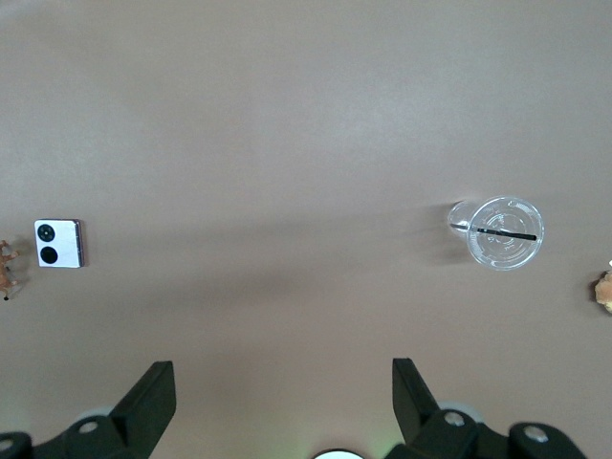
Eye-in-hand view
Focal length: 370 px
(1) Tell me the width of the phone in the real world. Roughly is fine. Spell it out.
Solution: Eight centimetres
(2) Distance from the lion statue at (3, 270) to the phone at (60, 242)? Roughly is fine. Spell it out.
Solution: Twelve centimetres
